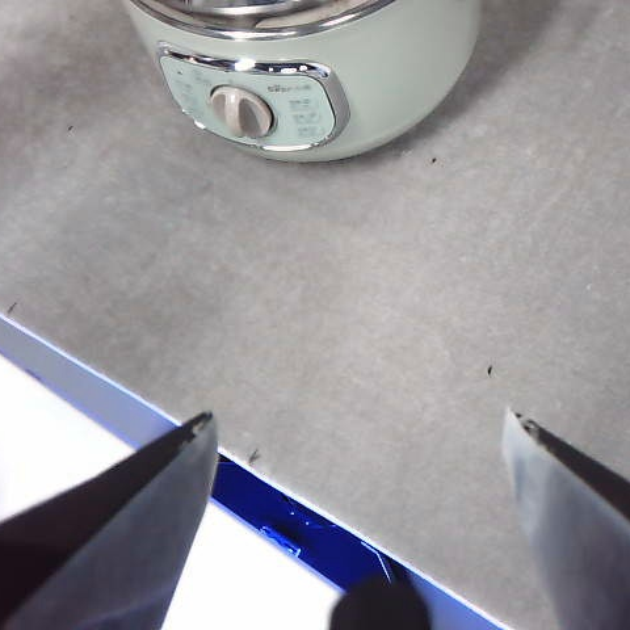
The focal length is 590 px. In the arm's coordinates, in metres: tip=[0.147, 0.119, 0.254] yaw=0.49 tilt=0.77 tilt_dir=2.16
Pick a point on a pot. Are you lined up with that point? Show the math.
Pot: pixel (389, 64)
Going straight down, the gripper lands at: (406, 511)
Gap right in the picture ~ -0.003 m
Gap up in the picture ~ 0.249 m
Picture right, in the arm's axes = (cos(yaw), sin(yaw)) = (cos(0.49), sin(0.49)) = (0.882, 0.471)
Picture up, in the arm's axes = (-sin(yaw), cos(yaw)) = (-0.471, 0.882)
Move = gap right * picture right + gap up * picture up = -0.003 * (0.882, 0.471) + 0.249 * (-0.471, 0.882) = (-0.120, 0.218) m
New position = tip + move = (0.147, 0.119) + (-0.120, 0.218) = (0.027, 0.337) m
Distance to move = sqrt((-0.120)**2 + 0.218**2) = 0.249 m
Lined up (within 0.02 m)? 0.249 >= 0.02, so no
